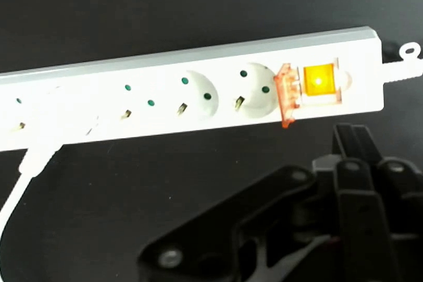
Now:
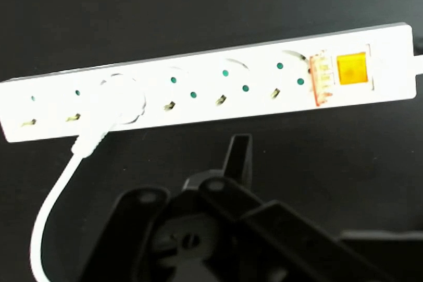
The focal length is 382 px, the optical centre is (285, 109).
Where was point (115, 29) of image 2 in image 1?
[59, 29]
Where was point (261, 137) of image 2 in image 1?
[226, 141]
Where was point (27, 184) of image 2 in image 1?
out of view
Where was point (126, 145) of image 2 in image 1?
[82, 151]
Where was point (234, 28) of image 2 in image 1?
[193, 30]
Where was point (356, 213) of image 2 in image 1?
hidden
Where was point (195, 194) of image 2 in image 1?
on the gripper
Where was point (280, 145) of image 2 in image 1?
[246, 149]
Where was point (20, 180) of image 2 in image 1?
out of view
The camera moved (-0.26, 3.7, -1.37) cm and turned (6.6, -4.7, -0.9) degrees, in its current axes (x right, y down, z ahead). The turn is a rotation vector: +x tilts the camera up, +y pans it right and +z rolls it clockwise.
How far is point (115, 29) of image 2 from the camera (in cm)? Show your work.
Match in image 1: (59, 29)
Lens distortion: small
With the camera's turn undone = (59, 29) rotated by (-6.6, 4.7, 0.9) degrees = (104, 73)
Disparity in y = 73 - 29 = 44 px
Pixels from centre = 73 - 109 = -36 px
Depth = (focal length · move down - pixels from centre · move ahead) / disparity = (382 · 3.7 - (-36) · (-1.37)) / 44 = (1413.4 - 49.32) / 44 = 1364.08 / 44 = 31.0 cm
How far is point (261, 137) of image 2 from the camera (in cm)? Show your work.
Match in image 1: (226, 141)
Lens distortion: small
With the camera's turn undone = (226, 141) rotated by (-6.6, 4.7, 0.9) degrees = (256, 185)
Disparity in y = 185 - 137 = 48 px
Pixels from centre = 185 - 109 = 76 px
Depth = (focal length · move down - pixels from centre · move ahead) / disparity = (382 · 3.7 - 76 · (-1.37)) / 48 = (1413.4 - (-104.12)) / 48 = 1517.52 / 48 = 31.6 cm
